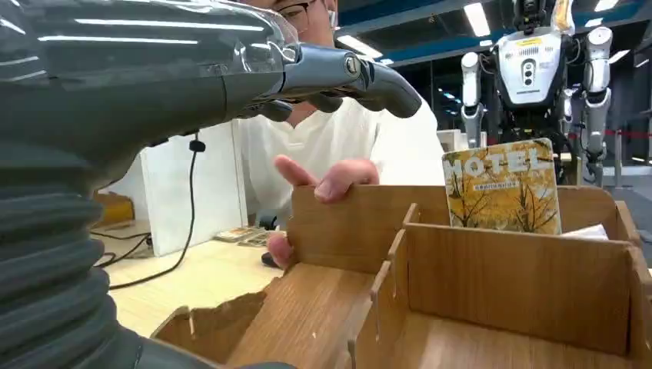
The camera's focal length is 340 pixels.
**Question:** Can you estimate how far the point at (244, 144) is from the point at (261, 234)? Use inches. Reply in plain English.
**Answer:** Approximately 8.1 inches.

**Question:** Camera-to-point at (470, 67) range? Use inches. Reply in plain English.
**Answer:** I'd estimate 73.1 inches.

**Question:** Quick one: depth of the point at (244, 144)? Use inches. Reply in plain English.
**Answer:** About 28.3 inches from the camera.

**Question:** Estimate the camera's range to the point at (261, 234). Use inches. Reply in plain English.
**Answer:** Close to 25.0 inches.

